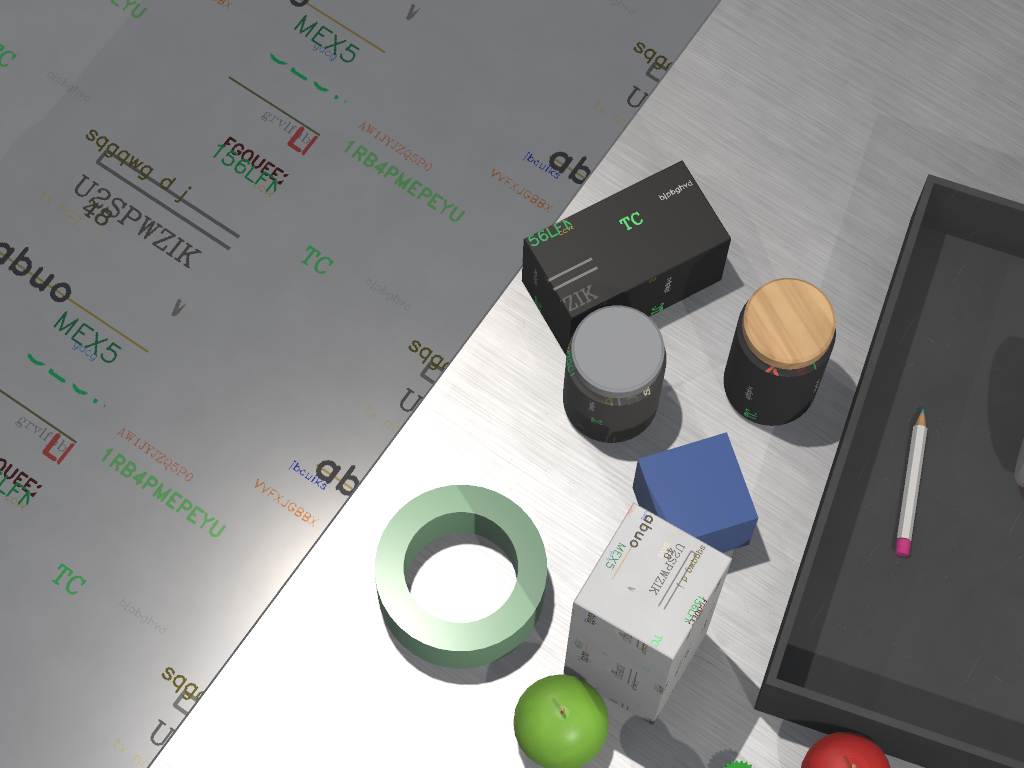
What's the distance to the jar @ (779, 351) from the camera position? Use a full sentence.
In camera coordinates, the jar @ (779, 351) has a depth of 165 centimetres.

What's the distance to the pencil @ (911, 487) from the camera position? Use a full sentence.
In camera coordinates, the pencil @ (911, 487) has a depth of 174 centimetres.

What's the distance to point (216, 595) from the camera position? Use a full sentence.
In camera coordinates, point (216, 595) has a depth of 239 centimetres.

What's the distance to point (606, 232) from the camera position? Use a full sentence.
In camera coordinates, point (606, 232) has a depth of 173 centimetres.

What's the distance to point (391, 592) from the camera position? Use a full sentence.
In camera coordinates, point (391, 592) has a depth of 167 centimetres.

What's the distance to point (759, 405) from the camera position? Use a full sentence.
In camera coordinates, point (759, 405) has a depth of 172 centimetres.

